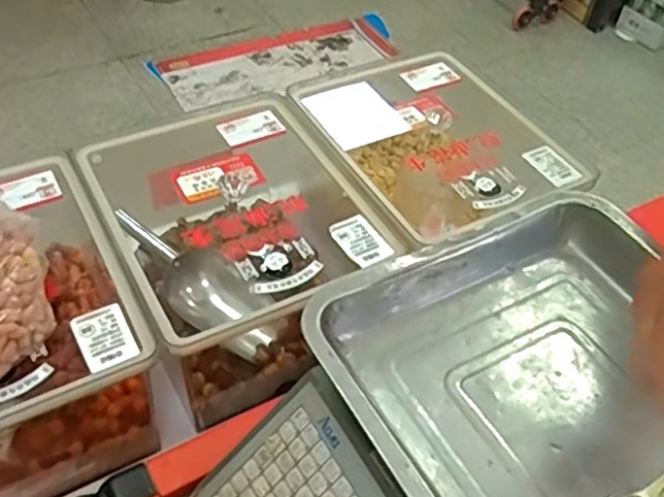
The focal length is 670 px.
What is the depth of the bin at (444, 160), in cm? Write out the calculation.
Edge pixels: (291, 94), (597, 177)
True size: about 39.2 cm
Size in the image = sqrt((597 - 291)^2 + (177 - 94)^2) = 317 px
Distance from the camera = focal length * true size / size in the image = 670 * 39.2 / 317 = 82.9 cm
